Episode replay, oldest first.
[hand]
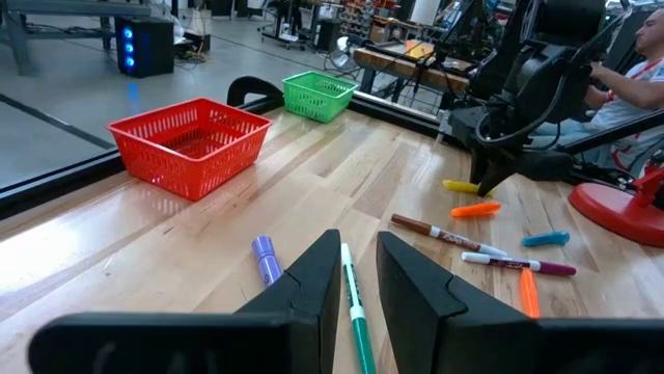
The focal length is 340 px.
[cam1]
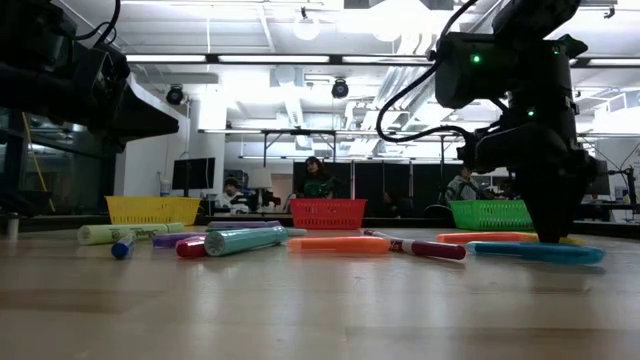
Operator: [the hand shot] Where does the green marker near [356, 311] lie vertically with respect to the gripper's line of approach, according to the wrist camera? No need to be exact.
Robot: down: 12 centimeters
